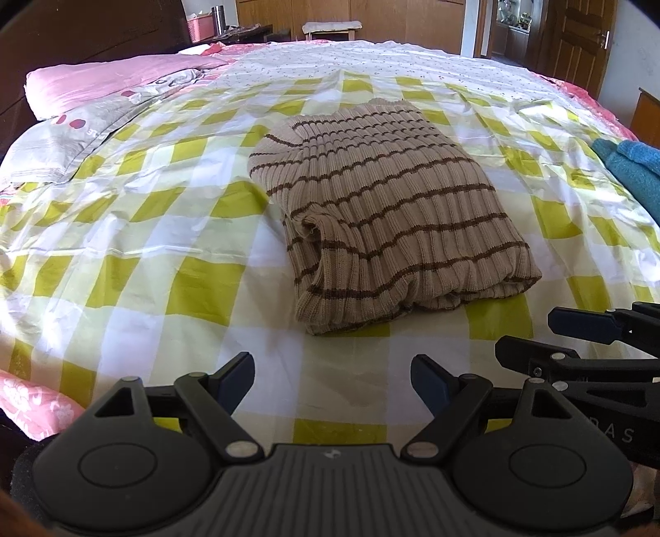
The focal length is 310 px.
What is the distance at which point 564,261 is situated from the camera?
0.229m

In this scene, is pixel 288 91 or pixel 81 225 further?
pixel 288 91

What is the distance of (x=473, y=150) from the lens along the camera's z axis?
339 mm

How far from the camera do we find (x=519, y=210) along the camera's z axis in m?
0.270

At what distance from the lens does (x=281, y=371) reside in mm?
189

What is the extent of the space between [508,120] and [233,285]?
0.516 meters

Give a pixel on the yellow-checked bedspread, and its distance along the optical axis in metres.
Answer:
(165, 231), 0.265 metres

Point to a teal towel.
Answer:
(631,169)

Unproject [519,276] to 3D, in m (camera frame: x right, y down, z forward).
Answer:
(0.135, -0.008, 0.191)

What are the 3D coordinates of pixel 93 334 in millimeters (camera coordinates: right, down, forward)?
(-202, 40, 202)

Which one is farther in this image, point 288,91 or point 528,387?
point 288,91

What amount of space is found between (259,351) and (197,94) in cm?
67.0

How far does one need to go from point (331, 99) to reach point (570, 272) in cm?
42.9

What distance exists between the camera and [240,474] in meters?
0.052

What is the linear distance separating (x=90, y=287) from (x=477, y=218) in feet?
1.117

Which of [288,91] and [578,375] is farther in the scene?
[288,91]

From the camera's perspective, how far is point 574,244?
0.786 ft

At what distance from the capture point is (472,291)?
0.625 ft

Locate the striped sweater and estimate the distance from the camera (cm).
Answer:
[384, 211], 20.1 cm

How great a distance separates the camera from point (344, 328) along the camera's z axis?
0.646ft
